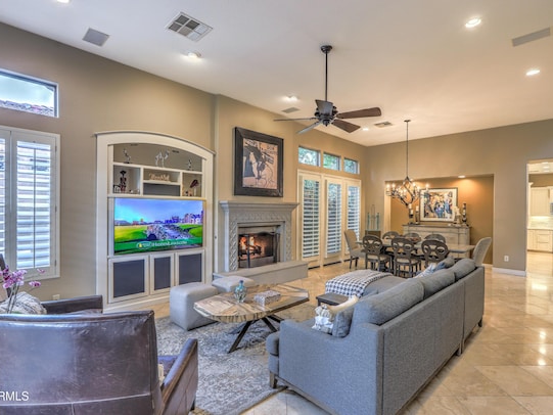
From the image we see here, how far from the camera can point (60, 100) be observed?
3.97 metres

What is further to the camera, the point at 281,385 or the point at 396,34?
the point at 396,34

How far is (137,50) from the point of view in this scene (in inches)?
160

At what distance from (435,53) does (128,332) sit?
454 cm

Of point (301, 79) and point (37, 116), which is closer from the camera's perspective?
point (37, 116)

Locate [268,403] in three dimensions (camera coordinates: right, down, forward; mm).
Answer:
(-62, 1562, 2334)

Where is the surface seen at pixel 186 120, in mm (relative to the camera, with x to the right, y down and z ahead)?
(-1583, -1545, 5218)

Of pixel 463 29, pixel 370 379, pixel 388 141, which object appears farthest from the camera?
pixel 388 141

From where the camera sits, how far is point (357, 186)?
9.10 metres

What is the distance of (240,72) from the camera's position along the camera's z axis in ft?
15.1

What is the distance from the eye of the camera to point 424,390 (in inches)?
97.4

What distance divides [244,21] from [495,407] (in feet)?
14.3

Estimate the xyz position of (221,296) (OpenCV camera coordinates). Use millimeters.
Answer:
(-653, 1066, 3505)

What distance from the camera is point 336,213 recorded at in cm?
834

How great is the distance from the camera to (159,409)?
1.39 metres

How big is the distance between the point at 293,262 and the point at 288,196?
60.4 inches

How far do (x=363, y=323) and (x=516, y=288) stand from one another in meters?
5.64

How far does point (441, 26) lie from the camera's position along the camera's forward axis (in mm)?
3236

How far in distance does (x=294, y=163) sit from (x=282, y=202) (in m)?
1.15

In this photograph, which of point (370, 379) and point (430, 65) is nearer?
point (370, 379)

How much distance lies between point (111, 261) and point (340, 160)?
6405mm

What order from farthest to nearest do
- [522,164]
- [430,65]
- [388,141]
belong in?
1. [388,141]
2. [522,164]
3. [430,65]

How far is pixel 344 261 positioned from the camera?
8568 millimetres
